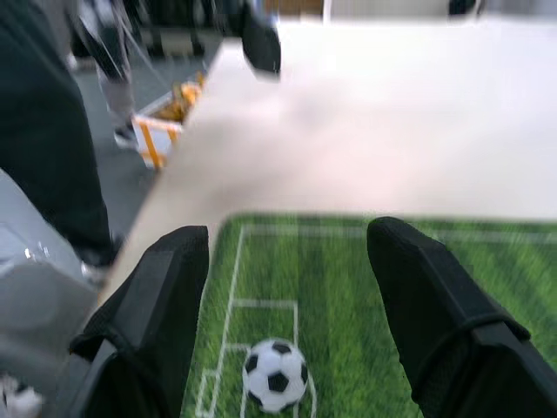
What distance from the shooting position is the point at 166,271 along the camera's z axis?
0.069 metres

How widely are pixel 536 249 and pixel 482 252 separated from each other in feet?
0.093

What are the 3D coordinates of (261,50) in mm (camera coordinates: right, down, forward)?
(-9, -110, 240)

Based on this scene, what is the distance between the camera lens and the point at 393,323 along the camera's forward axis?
0.279ft

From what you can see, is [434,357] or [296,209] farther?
[296,209]

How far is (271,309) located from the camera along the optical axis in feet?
0.532

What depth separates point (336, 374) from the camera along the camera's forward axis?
5.41 inches

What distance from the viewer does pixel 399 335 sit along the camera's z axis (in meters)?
0.080

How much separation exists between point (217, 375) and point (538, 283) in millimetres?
156

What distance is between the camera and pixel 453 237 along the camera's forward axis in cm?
18.8

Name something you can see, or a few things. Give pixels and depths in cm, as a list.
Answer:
- ball (276,374): 13.8 cm

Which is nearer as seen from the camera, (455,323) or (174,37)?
(455,323)

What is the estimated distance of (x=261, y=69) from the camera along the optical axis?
26.1 cm

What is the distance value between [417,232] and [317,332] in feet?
0.280

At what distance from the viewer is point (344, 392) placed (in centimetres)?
13.2

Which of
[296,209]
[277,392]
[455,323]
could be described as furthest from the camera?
[296,209]

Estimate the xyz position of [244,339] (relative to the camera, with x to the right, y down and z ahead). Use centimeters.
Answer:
(-1.3, 5.8, 15.2)
